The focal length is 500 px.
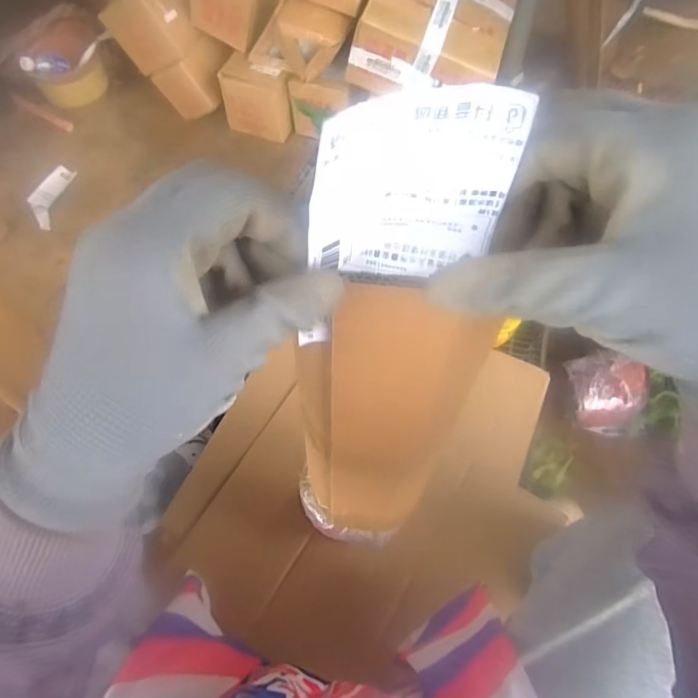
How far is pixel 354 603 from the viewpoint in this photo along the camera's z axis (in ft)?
2.024

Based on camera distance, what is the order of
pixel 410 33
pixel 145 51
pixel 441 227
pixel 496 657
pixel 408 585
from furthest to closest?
pixel 145 51 → pixel 410 33 → pixel 408 585 → pixel 496 657 → pixel 441 227

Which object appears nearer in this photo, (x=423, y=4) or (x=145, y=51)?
(x=423, y=4)

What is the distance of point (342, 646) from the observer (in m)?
0.604

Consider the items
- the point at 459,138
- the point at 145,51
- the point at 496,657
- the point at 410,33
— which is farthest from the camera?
the point at 145,51

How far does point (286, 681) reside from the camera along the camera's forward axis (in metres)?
0.435

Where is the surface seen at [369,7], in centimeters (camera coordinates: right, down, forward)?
(4.3, -76.5, 112.7)

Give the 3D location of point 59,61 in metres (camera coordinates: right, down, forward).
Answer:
(-0.767, -0.762, 1.286)

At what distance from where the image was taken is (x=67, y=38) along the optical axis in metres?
1.266

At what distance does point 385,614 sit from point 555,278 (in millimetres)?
567

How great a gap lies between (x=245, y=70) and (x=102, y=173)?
55.5cm

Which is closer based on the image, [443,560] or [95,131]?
[443,560]

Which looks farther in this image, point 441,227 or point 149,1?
point 149,1

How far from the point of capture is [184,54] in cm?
127.9

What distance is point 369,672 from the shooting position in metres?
0.592

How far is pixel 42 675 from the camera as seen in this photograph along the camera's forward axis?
189 millimetres

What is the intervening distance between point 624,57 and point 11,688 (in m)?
1.836

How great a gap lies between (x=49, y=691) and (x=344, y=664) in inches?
18.96

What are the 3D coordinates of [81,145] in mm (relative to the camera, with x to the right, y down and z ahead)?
(-776, -590, 1407)

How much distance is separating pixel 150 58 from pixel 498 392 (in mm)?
1240

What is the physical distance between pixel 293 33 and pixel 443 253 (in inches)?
45.79

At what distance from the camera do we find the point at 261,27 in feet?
3.767

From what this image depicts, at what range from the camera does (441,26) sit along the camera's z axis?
108.8 cm
